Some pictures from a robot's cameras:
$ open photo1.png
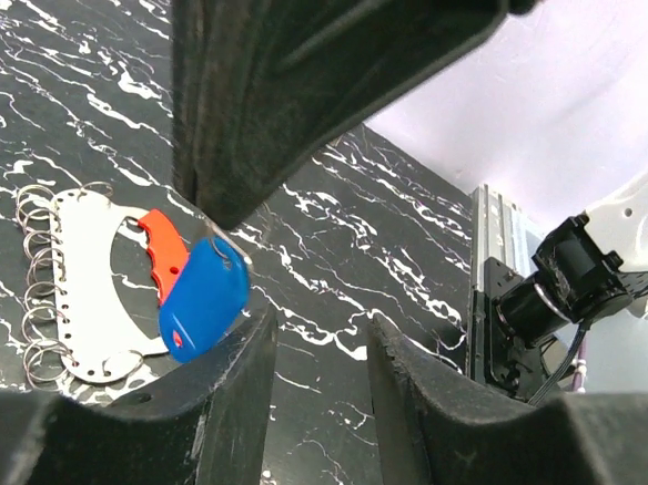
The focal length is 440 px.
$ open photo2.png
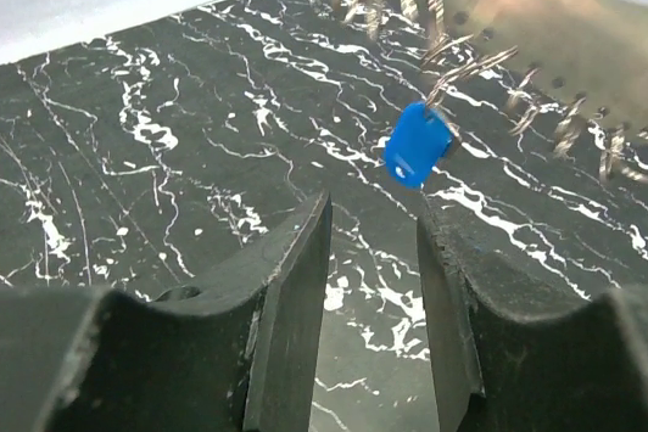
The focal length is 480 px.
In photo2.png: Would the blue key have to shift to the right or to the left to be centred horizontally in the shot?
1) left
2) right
1
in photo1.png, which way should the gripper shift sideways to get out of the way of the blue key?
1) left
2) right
2
